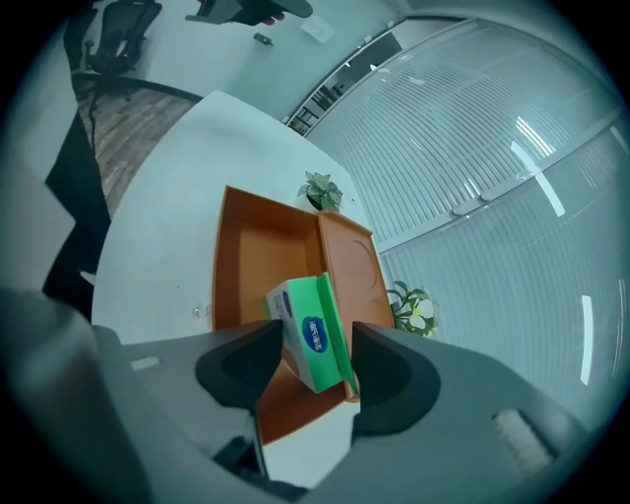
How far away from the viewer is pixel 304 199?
26.4 cm

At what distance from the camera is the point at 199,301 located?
0.420 feet

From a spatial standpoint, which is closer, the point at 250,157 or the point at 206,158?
the point at 206,158

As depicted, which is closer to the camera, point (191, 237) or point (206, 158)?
point (191, 237)

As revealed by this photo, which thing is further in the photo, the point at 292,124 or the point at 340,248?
the point at 292,124

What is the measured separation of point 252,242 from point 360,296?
0.17 metres

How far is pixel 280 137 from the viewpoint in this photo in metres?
0.35

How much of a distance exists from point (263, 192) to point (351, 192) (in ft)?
1.31

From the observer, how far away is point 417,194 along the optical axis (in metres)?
0.43

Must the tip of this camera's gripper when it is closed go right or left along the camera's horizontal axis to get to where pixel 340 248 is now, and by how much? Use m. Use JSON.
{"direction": "right", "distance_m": 0.042}

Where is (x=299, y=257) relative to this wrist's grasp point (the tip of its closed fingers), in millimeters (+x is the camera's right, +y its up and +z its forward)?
(-19, 39, 126)

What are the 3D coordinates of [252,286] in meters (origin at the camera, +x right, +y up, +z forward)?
(-0.077, -0.046, 0.168)

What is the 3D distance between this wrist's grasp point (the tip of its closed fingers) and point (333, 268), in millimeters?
91

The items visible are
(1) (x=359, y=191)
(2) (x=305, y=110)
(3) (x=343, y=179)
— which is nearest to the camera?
(3) (x=343, y=179)

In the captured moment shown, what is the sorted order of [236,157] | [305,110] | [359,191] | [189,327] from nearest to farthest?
[189,327], [236,157], [359,191], [305,110]

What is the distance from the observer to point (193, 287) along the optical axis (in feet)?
0.42

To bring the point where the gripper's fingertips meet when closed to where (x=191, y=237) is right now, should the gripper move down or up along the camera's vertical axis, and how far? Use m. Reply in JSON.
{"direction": "up", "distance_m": 0.066}

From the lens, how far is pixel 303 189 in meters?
0.23

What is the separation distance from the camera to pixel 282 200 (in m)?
0.27

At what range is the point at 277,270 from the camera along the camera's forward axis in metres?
0.20

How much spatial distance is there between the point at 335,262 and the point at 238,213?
5.45 inches

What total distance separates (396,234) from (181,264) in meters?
0.54

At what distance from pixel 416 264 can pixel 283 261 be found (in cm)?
41.7

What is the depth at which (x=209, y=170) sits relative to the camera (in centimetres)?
18.3

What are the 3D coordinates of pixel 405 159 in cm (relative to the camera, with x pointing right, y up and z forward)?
(33.9, 33.9, 46.6)

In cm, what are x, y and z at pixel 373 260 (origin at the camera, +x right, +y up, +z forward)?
(10.6, -2.1, 26.3)

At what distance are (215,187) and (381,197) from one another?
21.05 inches
